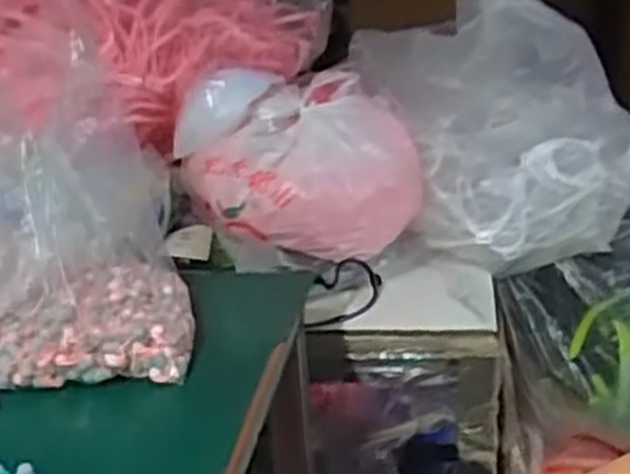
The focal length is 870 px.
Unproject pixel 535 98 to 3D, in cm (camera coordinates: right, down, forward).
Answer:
(26.9, -16.8, 108.7)

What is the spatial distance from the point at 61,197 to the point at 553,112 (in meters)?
0.654

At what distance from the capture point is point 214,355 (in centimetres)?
75.4

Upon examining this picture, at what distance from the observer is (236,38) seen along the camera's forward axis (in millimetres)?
1039

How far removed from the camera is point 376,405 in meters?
0.911

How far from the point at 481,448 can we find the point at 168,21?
0.573 meters

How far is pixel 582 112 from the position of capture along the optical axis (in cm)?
114.2

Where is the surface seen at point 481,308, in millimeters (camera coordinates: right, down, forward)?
(176, 76, 922)

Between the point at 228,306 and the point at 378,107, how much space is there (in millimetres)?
332

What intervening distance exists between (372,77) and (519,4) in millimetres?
185

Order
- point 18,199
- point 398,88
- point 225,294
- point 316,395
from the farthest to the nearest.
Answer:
point 398,88
point 316,395
point 225,294
point 18,199

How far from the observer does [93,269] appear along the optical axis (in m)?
0.734

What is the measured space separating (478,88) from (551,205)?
0.561 feet

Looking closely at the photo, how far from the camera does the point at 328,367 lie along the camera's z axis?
0.896 m

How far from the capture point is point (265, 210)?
0.892 m

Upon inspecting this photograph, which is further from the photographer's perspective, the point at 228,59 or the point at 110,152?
the point at 228,59

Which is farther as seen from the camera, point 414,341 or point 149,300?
point 414,341

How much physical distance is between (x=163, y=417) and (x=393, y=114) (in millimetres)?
475

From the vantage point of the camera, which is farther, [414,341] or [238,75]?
[238,75]

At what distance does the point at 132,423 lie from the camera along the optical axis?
0.689 metres

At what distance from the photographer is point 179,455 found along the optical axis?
75.8 cm

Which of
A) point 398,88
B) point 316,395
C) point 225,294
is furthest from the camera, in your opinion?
point 398,88

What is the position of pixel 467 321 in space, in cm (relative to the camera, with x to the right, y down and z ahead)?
(15.8, 8.8, 90.4)
